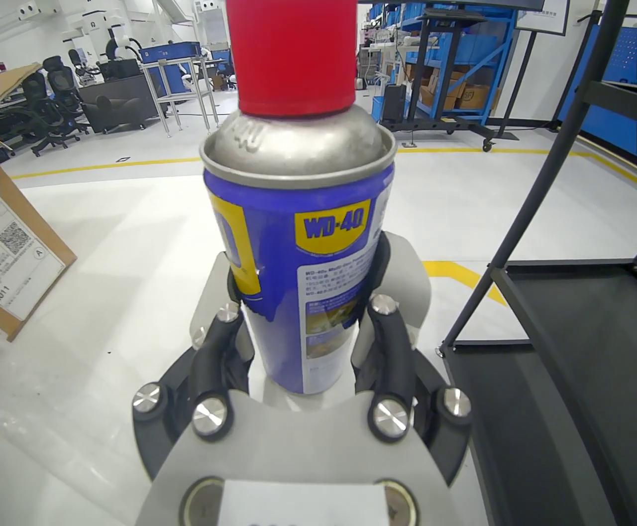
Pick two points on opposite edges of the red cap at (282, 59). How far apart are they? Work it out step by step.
True span ≈ 3.4 cm
Edge pixels: (234, 59), (355, 59)
Span in pixels = 355 - 234 = 121 px
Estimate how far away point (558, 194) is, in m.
1.42
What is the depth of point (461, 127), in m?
2.22
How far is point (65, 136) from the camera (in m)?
3.40
